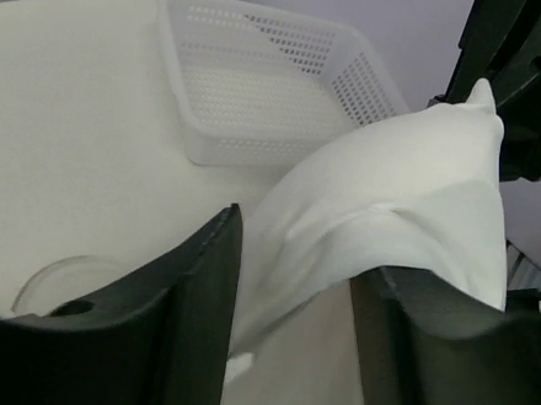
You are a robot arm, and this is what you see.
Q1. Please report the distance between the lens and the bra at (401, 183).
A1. about 14.3 cm

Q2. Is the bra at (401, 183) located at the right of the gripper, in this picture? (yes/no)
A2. yes

